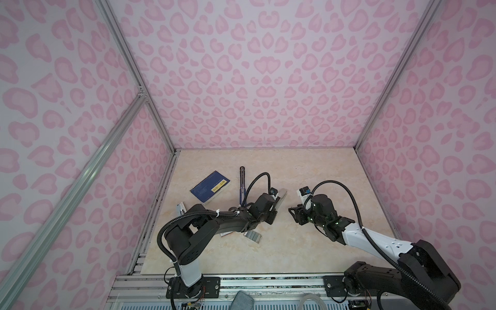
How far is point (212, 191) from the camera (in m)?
1.009
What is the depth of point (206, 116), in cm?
108.2
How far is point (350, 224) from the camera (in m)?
0.621
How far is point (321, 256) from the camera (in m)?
0.830
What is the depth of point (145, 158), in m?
0.984
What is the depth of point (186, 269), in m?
0.555
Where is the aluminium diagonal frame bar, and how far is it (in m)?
(139, 102), 0.876 m
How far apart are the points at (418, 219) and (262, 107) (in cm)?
88.9
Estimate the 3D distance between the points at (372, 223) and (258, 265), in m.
0.579
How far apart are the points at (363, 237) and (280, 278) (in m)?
0.399
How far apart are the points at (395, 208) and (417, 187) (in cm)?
17.7
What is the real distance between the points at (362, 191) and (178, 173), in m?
1.024
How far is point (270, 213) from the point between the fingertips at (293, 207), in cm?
12.2
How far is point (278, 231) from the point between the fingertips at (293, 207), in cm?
13.0
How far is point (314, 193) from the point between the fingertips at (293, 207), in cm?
15.4
